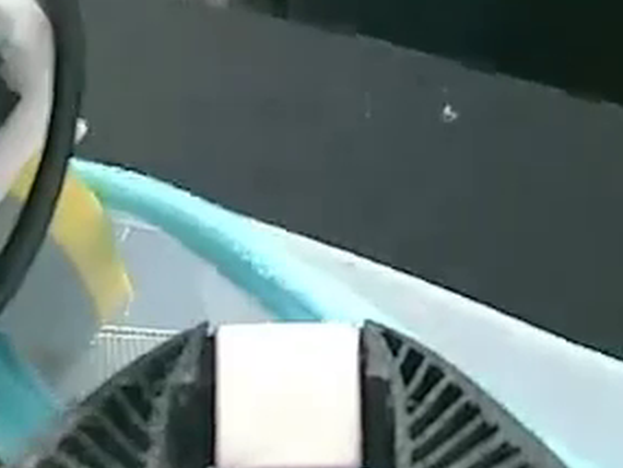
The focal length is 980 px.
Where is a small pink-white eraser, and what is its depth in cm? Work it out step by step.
Pixel: (287, 418)
Opposite edges: (215, 422), (359, 422)
Size in pixels = 359 - 215 = 144 px
Actual size ≈ 1.7 cm
Depth = focal length · actual size / size in pixels = 980 · 1.7 / 144 = 11.6 cm
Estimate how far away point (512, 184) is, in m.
0.401
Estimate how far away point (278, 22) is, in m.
0.522
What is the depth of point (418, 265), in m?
0.359
